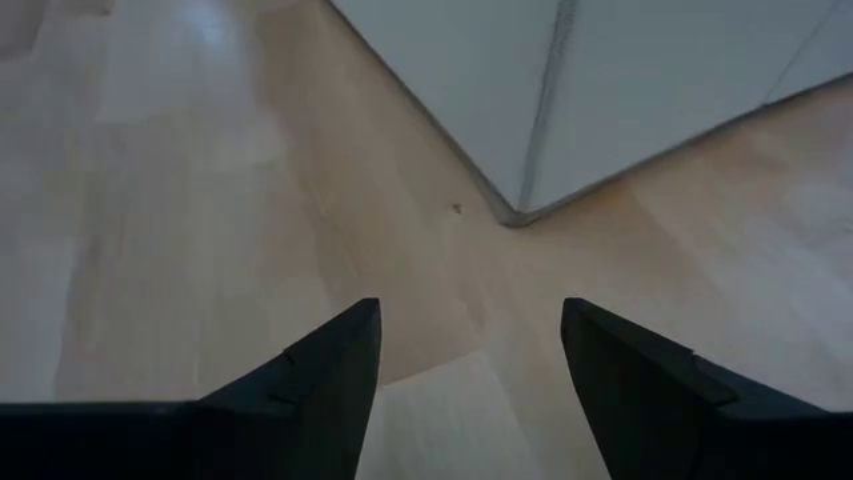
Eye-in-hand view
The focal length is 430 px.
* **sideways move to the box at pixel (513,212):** 2.2 centimeters to the right
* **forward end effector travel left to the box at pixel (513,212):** 6.8 centimeters
